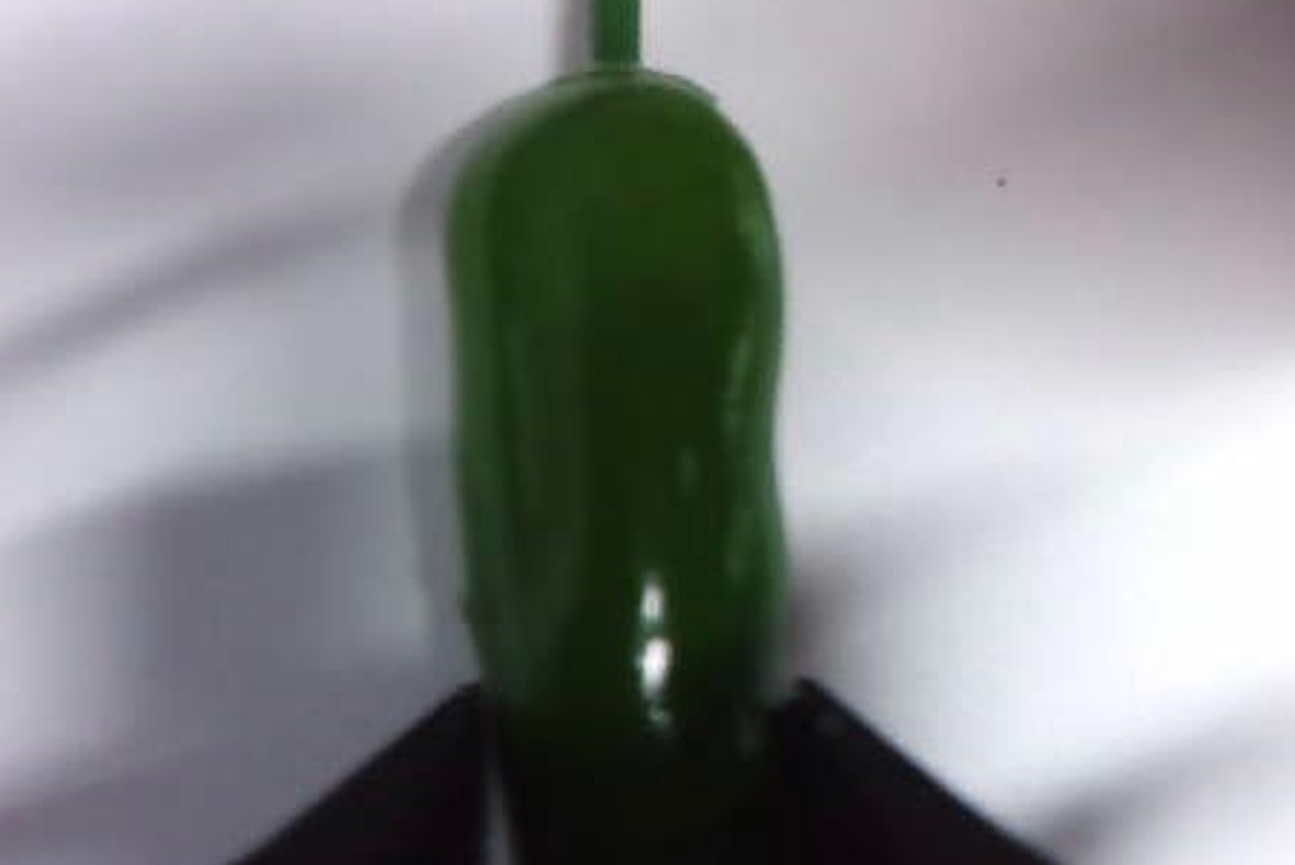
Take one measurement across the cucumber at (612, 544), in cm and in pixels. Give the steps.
Physical span ≈ 3.1 cm
Edge pixels: (461, 549), (782, 539)
Apparent span = √((782 − 461)² + (549 − 539)²) = 321 px
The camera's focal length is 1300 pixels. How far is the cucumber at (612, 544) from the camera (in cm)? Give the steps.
Distance from the camera = focal length × physical span / apparent span = 1300 × 3.1 / 321 = 12.6 cm
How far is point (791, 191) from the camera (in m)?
0.145
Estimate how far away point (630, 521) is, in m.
0.115
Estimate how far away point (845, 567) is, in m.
0.143
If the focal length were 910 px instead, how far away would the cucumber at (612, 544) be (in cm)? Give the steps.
Distance from the camera = focal length × physical span / apparent span = 910 × 3.1 / 321 = 8.8 cm
